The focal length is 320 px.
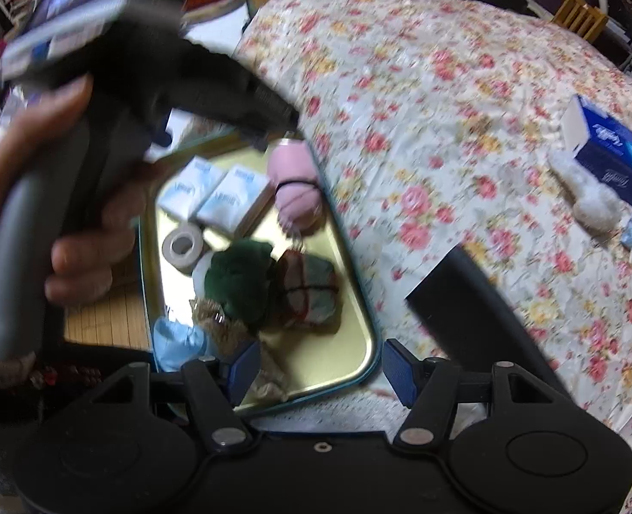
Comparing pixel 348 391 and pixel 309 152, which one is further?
pixel 309 152

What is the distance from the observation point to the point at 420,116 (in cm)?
28.9

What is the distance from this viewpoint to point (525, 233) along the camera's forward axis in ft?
0.782

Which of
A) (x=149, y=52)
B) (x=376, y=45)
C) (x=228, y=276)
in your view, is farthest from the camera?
(x=376, y=45)

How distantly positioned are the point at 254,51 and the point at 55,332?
0.423m

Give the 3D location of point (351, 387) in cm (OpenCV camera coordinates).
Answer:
(3.0, 11.3, 26.0)

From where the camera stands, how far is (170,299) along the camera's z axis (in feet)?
0.974

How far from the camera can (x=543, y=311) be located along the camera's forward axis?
21.1cm

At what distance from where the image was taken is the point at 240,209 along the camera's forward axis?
0.305 metres

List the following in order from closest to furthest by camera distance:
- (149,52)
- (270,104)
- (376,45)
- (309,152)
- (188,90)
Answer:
(149,52) → (188,90) → (270,104) → (309,152) → (376,45)

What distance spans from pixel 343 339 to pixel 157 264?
8.01 inches

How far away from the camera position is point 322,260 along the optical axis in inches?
10.55

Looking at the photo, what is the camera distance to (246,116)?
0.498 ft

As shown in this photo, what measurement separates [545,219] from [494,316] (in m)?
0.147

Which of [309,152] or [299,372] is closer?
[299,372]

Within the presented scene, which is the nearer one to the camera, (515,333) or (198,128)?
(515,333)

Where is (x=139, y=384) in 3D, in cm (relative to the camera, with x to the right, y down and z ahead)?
(-4.7, 3.3, 7.1)

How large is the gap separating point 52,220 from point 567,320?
33.6cm

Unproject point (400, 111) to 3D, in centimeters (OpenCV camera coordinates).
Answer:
(8.6, -15.0, 29.5)

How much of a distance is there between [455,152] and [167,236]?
0.294 m

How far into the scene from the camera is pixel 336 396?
257mm

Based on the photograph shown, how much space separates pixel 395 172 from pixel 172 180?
25.8 centimetres

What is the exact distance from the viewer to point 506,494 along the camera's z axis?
0.034 metres
